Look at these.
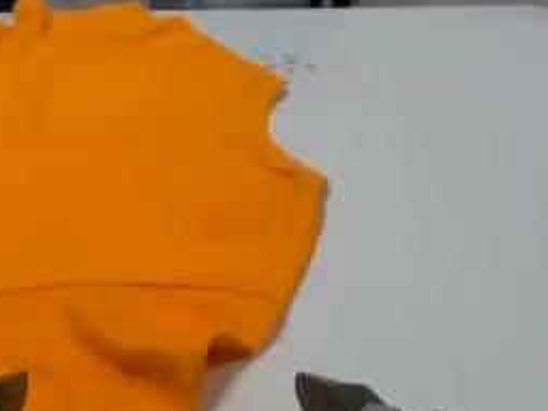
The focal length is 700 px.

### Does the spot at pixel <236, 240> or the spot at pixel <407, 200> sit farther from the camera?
The spot at pixel <407, 200>

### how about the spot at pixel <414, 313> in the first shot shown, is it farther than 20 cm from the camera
Yes

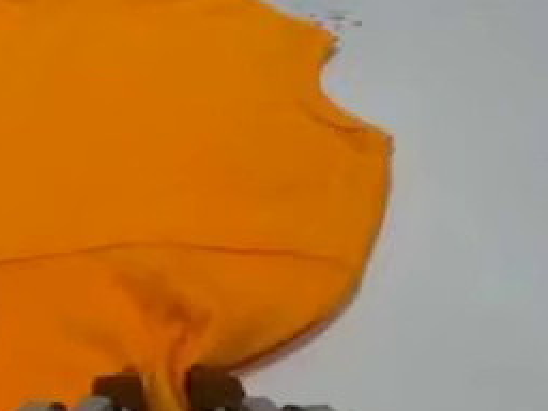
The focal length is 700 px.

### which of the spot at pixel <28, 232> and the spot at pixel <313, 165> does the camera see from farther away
The spot at pixel <313, 165>

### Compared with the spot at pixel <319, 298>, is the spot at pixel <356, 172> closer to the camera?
No

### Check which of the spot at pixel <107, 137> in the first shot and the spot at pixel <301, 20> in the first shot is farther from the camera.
The spot at pixel <301, 20> in the first shot

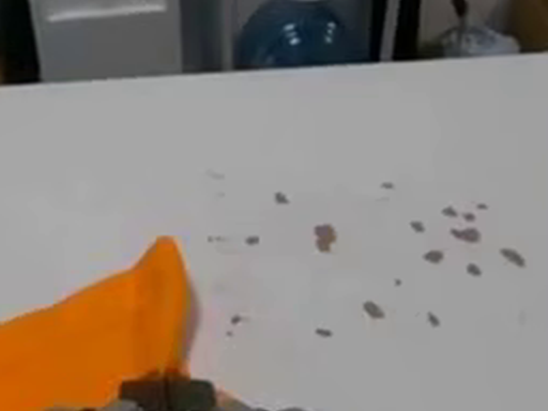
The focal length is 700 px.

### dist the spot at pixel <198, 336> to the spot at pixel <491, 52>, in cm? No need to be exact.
154 cm

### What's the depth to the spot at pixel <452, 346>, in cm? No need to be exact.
25 cm

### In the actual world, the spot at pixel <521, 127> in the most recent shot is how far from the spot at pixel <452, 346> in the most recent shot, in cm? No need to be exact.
15 cm

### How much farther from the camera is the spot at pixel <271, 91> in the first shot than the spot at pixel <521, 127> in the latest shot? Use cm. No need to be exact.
13 cm

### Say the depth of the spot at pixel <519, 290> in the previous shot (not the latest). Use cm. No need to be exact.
28 cm

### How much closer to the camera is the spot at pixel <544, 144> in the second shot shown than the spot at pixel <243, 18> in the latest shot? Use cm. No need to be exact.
122 cm

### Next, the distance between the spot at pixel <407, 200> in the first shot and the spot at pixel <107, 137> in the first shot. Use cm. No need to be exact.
18 cm

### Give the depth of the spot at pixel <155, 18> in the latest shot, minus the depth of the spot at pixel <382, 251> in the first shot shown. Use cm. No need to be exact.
104 cm

